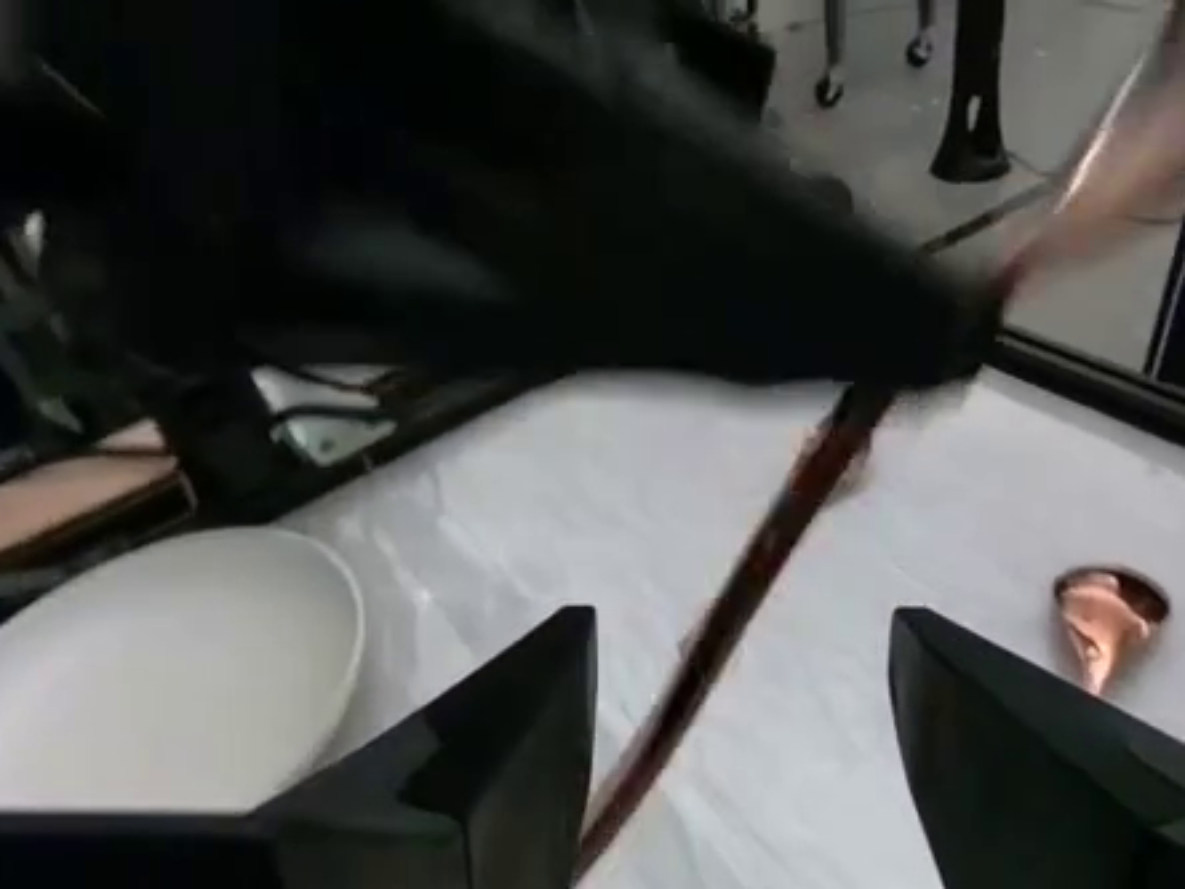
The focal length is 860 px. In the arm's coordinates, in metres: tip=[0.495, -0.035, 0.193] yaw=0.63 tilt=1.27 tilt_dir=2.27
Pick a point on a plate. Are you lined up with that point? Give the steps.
Plate: at (148, 698)
Spot straight below the gripper: (749, 630)
Gap right in the image ≈ -0.281 m
Gap up in the image ≈ 0.163 m (as if seen from straight overhead; perspective puts the point's pixel below the landing spot)
Image right, in the arm's axes = (cos(yaw), sin(yaw)) = (cos(0.63), sin(0.63)) = (0.808, 0.589)
Image up, in the arm's axes = (-sin(yaw), cos(yaw)) = (-0.589, 0.808)
Move = gap right * image right + gap up * image up = -0.281 * (0.808, 0.589) + 0.163 * (-0.589, 0.808) = (-0.323, -0.034) m
Goal = tip + move = (0.495, -0.035) + (-0.323, -0.034) = (0.172, -0.069) m
Distance to move = sqrt((-0.323)^2 + (-0.034)^2) = 0.325 m
Lined up (within 0.02 m)? 0.325 >= 0.02, so no
